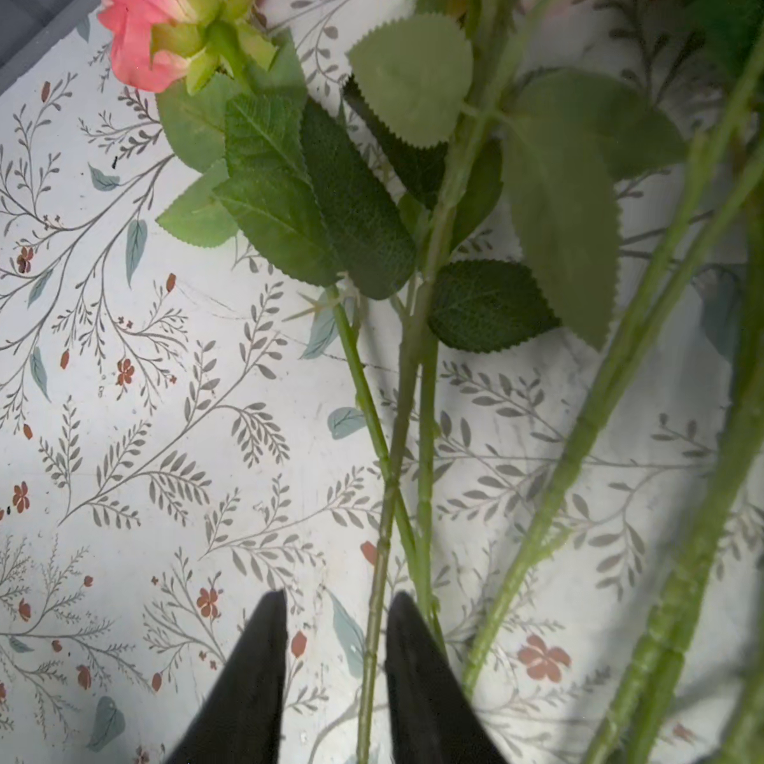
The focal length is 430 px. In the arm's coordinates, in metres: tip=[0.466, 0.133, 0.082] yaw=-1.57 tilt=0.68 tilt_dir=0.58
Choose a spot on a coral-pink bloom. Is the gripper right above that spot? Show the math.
Coral-pink bloom: at (132, 67)
Spot straight below the gripper: (408, 548)
Error right in the picture ~ -0.115 m
Error up in the picture ~ 0.182 m
Picture right, in the arm's axes = (cos(yaw), sin(yaw)) = (cos(-1.57), sin(-1.57)) = (0.001, -1.000)
Picture up, in the arm's axes = (-sin(yaw), cos(yaw)) = (1.000, 0.001)
Move = error right * picture right + error up * picture up = -0.115 * (0.001, -1.000) + 0.182 * (1.000, 0.001) = (0.182, 0.115) m
New position = tip + move = (0.466, 0.133) + (0.182, 0.115) = (0.648, 0.248) m
Distance to move = sqrt(0.182**2 + 0.115**2) = 0.215 m
Lined up (within 0.02 m)? 0.215 >= 0.02, so no
